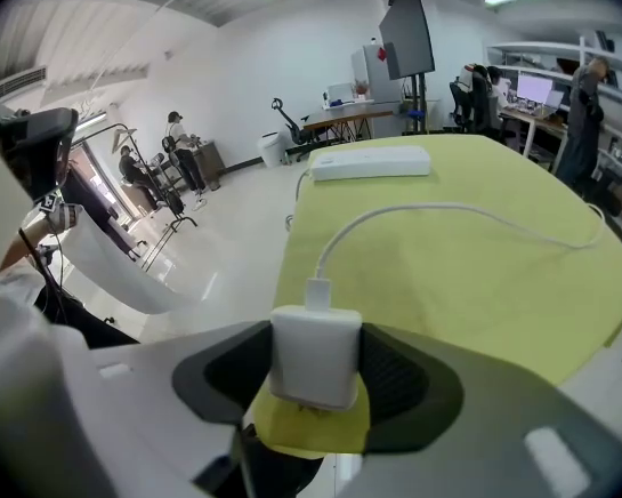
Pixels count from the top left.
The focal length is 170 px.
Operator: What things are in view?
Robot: Charger, cable, power strip, table, chairs, monitors, people
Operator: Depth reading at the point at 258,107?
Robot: 239.2 centimetres
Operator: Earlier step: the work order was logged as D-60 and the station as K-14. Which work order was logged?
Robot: D-60
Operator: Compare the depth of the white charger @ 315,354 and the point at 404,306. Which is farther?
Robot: the point at 404,306
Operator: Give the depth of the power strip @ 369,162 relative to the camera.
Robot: 24.8 centimetres
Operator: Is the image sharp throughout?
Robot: No, it's somewhat soft and blurry
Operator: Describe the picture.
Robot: A gripper holds a white charger with a cable plugged in over a yellow-green tabletop, with people working in a bright room behind.
